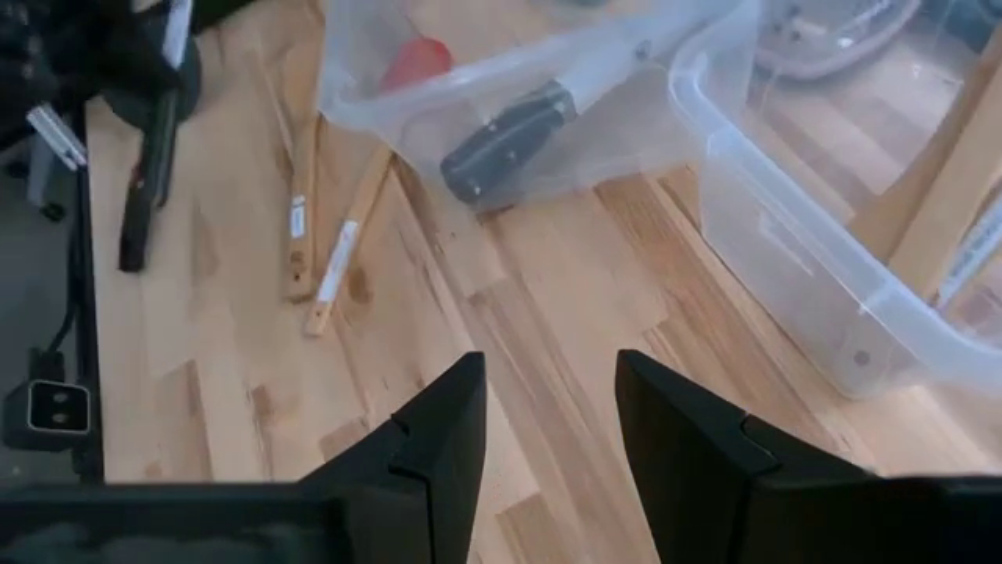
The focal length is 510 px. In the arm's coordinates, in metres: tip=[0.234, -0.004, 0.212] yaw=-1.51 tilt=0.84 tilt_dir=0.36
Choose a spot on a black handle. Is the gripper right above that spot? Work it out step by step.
Black handle: pixel (506, 141)
Where the gripper would land: (643, 461)
Offset right in the image ≈ -0.061 m
Offset up in the image ≈ 0.189 m
Image right, in the arm's axes = (cos(yaw), sin(yaw)) = (cos(-1.51), sin(-1.51)) = (0.061, -0.998)
Image up, in the arm's axes = (-sin(yaw), cos(yaw)) = (0.998, 0.061)
Move = offset right × image right + offset up × image up = -0.061 × (0.061, -0.998) + 0.189 × (0.998, 0.061) = (0.185, 0.072) m
New position = tip + move = (0.234, -0.004) + (0.185, 0.072) = (0.419, 0.068) m
Distance to move = √(0.185² + 0.072²) = 0.199 m
Lined up (within 0.02 m)? 0.199 ≥ 0.02, so no
